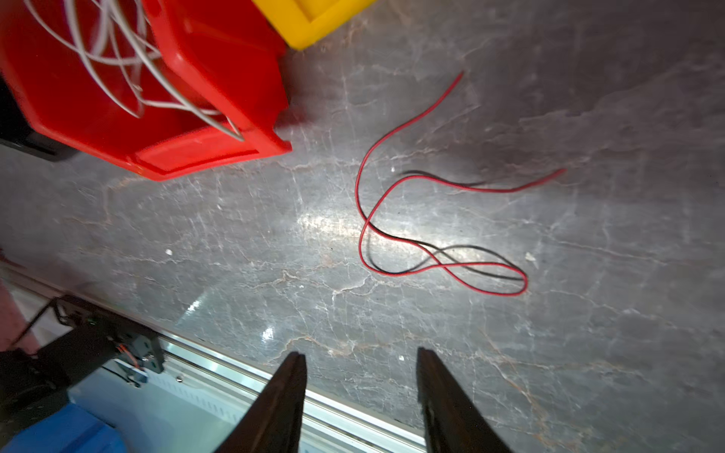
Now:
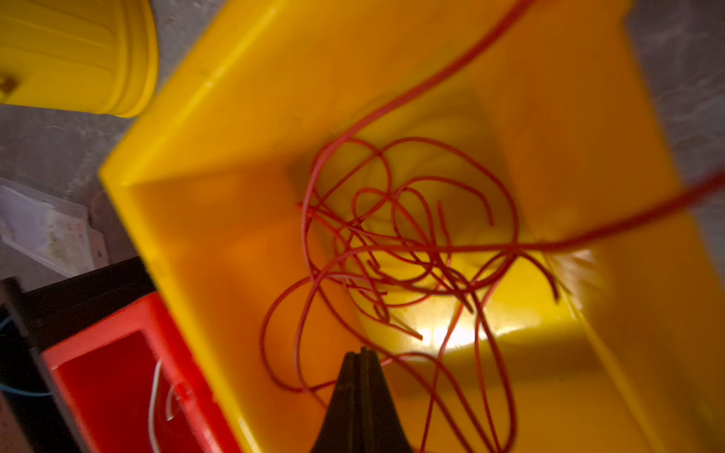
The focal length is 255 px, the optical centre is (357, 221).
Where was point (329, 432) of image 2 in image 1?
on the gripper
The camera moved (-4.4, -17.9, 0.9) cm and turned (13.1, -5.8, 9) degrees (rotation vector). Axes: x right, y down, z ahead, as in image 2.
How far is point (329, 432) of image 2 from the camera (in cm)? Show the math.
Match in image 1: it moves with the camera, so can't triangulate
Depth ≈ 6.2 cm
